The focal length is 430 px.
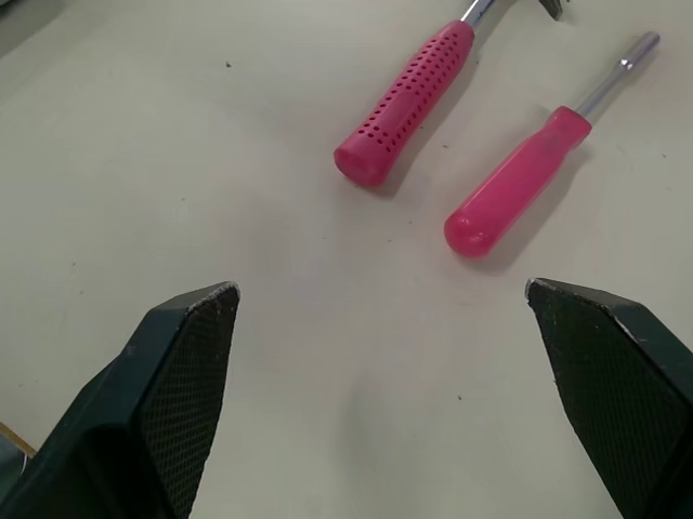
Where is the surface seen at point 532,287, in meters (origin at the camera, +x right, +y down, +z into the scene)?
(0.044, 0.006, 0.101)

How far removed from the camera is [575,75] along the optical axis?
0.653 ft

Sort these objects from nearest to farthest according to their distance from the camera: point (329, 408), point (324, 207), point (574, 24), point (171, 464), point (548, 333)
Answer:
1. point (171, 464)
2. point (548, 333)
3. point (329, 408)
4. point (324, 207)
5. point (574, 24)

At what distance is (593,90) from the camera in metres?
0.196

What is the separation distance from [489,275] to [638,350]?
0.322ft

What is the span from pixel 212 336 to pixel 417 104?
140 mm

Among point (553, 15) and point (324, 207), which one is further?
point (553, 15)

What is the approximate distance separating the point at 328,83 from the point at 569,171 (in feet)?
0.370

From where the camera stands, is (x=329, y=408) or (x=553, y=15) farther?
(x=553, y=15)

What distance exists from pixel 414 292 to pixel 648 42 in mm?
180

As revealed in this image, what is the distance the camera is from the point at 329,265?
16.2 cm

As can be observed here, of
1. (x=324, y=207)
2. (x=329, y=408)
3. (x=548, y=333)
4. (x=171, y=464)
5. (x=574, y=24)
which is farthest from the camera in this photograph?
(x=574, y=24)

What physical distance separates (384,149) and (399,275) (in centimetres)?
5.2

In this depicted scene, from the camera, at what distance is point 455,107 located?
0.628 feet

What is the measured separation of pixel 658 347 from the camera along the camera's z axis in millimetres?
64

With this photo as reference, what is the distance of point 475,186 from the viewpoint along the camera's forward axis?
177 millimetres

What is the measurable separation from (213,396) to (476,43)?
0.201 metres

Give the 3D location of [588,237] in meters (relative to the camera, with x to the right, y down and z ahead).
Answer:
(0.096, -0.010, 0.168)

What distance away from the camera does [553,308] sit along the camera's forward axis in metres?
0.091

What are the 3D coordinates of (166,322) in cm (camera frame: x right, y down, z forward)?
(-3.0, 1.0, 6.9)

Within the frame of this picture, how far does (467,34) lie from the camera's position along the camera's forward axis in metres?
0.199

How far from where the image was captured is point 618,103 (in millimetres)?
193
